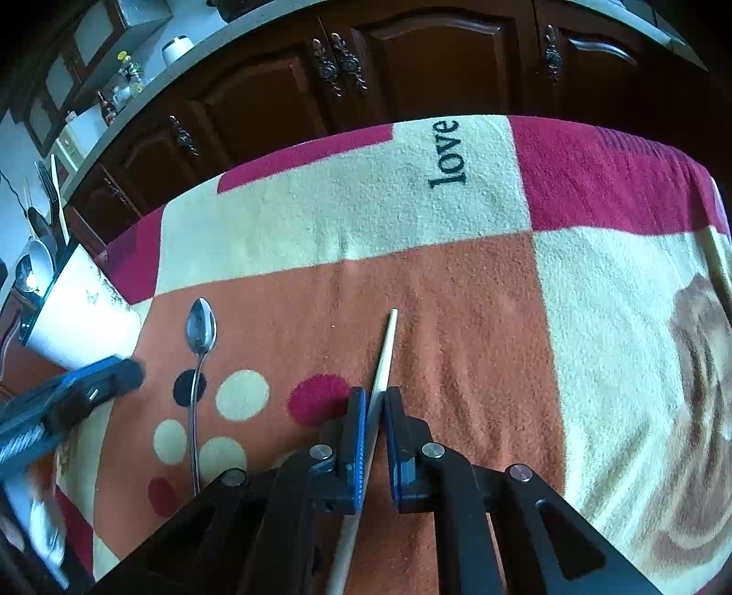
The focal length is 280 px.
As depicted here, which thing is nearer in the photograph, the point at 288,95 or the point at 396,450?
the point at 396,450

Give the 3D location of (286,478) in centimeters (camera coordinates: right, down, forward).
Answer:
(-2.2, 4.1, 6.6)

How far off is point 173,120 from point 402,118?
1.832ft

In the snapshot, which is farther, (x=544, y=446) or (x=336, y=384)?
(x=336, y=384)

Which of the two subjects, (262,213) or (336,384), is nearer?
(336,384)

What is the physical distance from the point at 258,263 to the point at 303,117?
1.593 ft

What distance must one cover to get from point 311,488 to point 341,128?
2.085 ft

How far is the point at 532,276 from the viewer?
13.5 centimetres

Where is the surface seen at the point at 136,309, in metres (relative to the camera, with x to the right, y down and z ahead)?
(-0.265, -0.019, 0.242)

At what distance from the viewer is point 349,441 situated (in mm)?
84

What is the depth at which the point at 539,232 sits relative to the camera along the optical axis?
0.140 meters

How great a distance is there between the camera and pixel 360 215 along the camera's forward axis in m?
0.178

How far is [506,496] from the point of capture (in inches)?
2.41

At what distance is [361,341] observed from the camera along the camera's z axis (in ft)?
0.482

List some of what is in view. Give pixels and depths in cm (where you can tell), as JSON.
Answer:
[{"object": "pale wooden chopstick", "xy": [385, 350], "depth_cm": 13.8}, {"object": "white utensil cup", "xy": [79, 320]}, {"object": "patterned fleece blanket", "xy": [457, 298], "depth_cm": 14.4}]

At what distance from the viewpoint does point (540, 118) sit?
0.136m

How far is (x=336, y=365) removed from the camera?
143 millimetres

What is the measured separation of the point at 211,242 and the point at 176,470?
0.612ft
